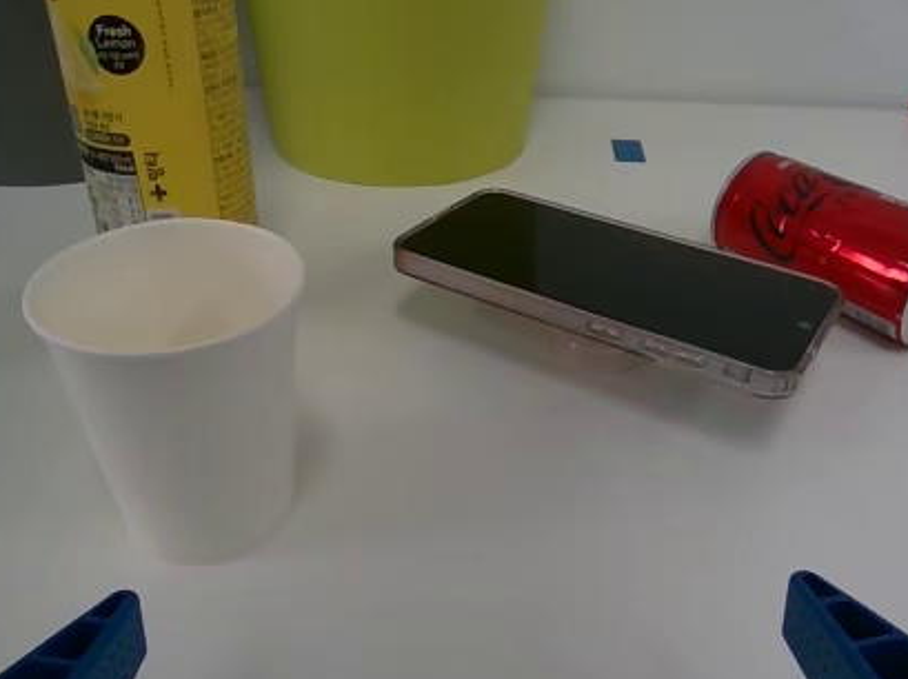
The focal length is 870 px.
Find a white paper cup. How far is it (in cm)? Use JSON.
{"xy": [180, 369], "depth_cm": 20.5}
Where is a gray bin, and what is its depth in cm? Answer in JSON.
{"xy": [1, 98], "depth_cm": 44.0}
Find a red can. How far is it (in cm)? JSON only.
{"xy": [900, 271], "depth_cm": 34.3}
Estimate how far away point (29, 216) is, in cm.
44.6
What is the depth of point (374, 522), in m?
0.27
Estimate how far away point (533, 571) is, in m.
0.26
